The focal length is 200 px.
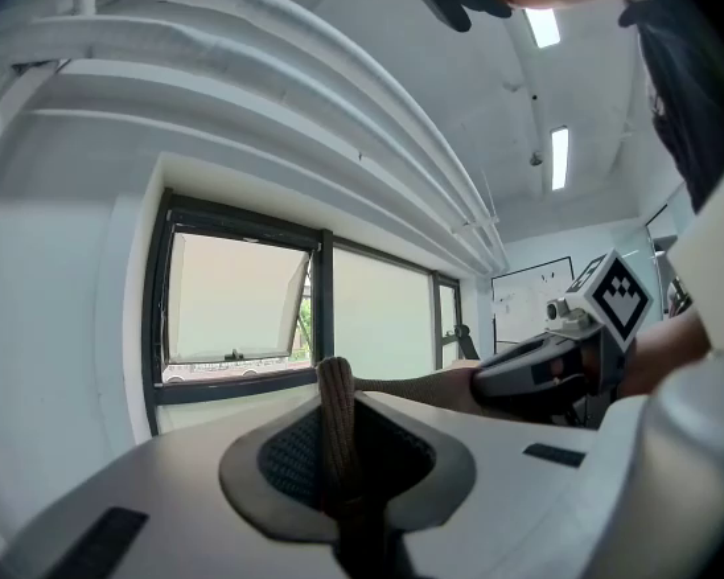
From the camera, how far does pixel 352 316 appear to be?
4.828ft

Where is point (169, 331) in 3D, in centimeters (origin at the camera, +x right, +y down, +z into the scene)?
(-103.2, 21.8, 78.3)

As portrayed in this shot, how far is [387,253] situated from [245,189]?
129.3 centimetres

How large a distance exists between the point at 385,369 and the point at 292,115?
1840 mm

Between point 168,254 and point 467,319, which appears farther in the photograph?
point 467,319

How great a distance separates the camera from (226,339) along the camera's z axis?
1.029 metres

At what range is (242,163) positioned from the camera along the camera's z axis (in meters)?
0.674

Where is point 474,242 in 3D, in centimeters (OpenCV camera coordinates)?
(133.0, -55.4, 219.8)

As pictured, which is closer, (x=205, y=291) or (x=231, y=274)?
(x=205, y=291)

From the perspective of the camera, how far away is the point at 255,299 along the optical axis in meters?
1.138

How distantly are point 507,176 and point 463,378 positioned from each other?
13.025ft

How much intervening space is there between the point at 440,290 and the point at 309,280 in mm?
2022

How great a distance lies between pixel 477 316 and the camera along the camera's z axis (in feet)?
9.657

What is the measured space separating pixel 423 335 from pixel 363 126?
6.896 ft

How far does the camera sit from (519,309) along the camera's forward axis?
7.469 feet

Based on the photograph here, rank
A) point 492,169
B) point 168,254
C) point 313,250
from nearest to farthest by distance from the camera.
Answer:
point 168,254 < point 313,250 < point 492,169

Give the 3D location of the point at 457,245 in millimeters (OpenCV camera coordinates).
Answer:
(1136, -526, 2262)

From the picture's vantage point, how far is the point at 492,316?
2.732 meters

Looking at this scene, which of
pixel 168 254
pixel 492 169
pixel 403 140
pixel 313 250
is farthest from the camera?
pixel 492 169

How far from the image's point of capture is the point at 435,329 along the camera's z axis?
2.443 m

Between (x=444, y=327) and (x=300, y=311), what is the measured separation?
2127mm

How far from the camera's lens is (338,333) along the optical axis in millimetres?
1359

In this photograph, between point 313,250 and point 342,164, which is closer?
point 342,164
